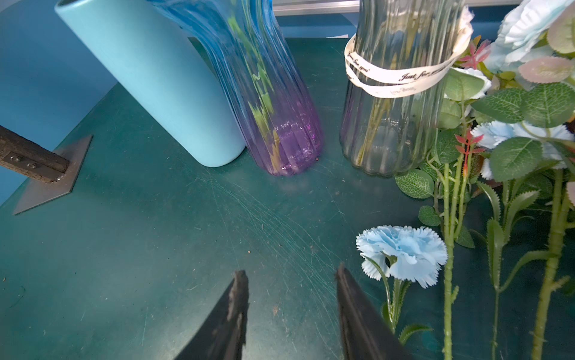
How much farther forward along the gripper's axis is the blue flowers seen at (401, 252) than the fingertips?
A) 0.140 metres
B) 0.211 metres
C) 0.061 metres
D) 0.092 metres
C) 0.061 metres
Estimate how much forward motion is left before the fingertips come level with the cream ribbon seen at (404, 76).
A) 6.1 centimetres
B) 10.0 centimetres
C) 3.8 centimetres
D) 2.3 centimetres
B) 10.0 centimetres
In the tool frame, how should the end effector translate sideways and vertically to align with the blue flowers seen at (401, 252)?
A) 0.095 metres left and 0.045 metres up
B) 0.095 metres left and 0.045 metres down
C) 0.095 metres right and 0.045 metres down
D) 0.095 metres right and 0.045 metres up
C) 0.095 metres right and 0.045 metres down
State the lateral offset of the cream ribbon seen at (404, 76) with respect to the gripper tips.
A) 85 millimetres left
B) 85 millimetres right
B) 85 millimetres right
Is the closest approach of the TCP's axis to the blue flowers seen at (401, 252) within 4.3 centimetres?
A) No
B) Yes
A) No
